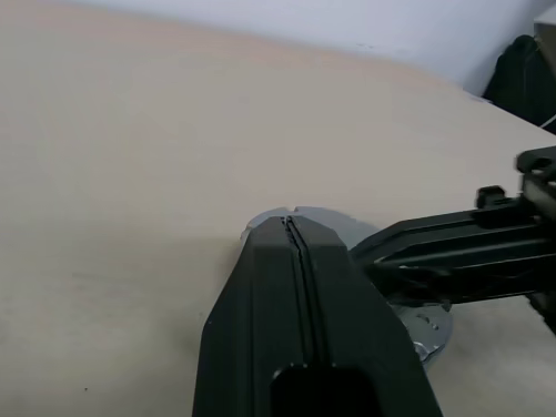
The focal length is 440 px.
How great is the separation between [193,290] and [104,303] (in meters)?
0.039

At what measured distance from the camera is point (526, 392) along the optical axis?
0.209 metres

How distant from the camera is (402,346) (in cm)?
6.3

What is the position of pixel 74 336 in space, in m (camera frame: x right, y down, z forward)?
(-0.075, 0.047, 0.157)

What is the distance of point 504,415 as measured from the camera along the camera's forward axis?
19.4 centimetres

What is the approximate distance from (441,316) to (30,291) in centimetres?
16.3

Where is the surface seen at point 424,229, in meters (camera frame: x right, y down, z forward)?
(0.048, 0.007, 0.146)

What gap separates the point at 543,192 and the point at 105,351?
0.512 feet

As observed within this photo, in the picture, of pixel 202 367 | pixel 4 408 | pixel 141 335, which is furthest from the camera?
pixel 141 335

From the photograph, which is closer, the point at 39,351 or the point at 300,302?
the point at 300,302

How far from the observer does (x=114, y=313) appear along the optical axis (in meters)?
0.172

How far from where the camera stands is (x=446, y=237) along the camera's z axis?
142 millimetres

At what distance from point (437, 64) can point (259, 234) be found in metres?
0.863

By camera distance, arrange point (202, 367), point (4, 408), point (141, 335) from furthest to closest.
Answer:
point (141, 335), point (4, 408), point (202, 367)

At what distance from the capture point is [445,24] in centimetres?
80.7

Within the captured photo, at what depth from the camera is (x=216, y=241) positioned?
9.00 inches

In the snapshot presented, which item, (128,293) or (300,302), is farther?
(128,293)

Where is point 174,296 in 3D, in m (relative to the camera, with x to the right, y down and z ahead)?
(-0.045, 0.038, 0.189)

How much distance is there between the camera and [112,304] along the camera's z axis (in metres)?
0.175

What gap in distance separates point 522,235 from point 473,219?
0.60 inches

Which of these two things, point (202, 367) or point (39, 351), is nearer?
point (202, 367)

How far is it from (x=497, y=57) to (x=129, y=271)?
0.908 metres

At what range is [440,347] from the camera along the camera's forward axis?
16.9cm
